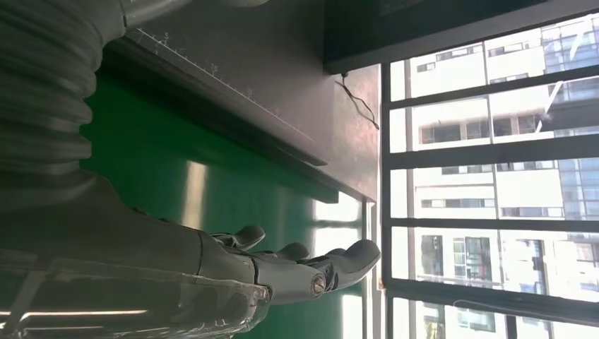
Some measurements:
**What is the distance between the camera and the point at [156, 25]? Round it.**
23 centimeters

